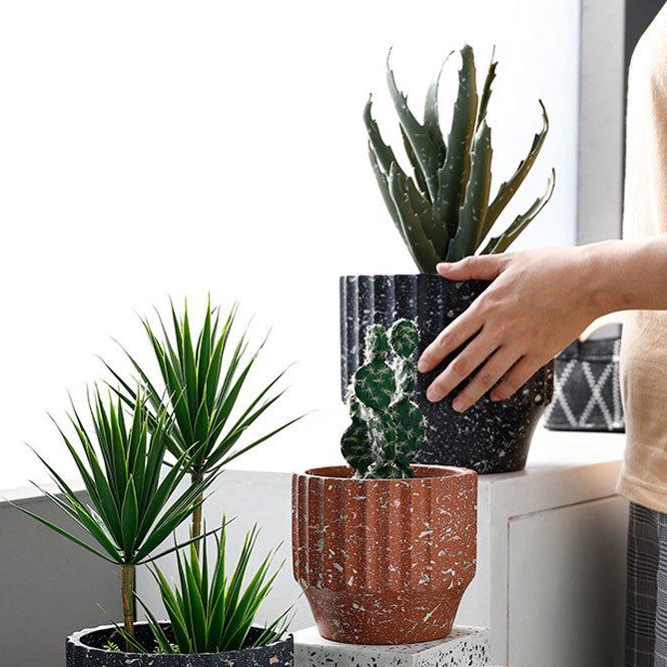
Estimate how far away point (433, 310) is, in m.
1.224
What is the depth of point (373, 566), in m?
0.897
